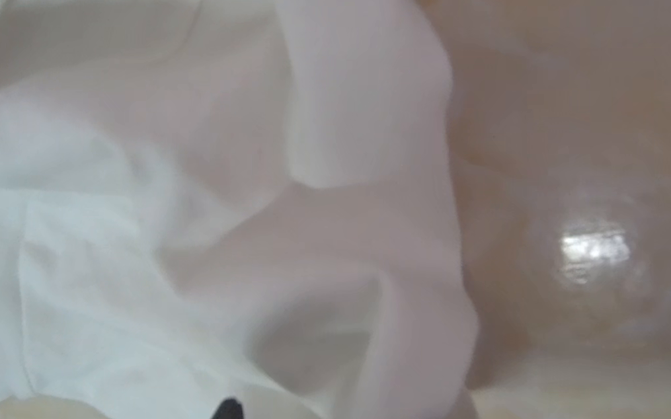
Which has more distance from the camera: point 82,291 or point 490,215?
Point 82,291 is deeper.
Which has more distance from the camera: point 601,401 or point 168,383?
Point 168,383 is deeper.
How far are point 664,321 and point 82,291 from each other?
It's about 15.0 cm.
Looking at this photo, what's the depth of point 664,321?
10.0 cm or so.
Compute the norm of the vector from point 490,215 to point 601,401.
Approximately 4.9 cm.
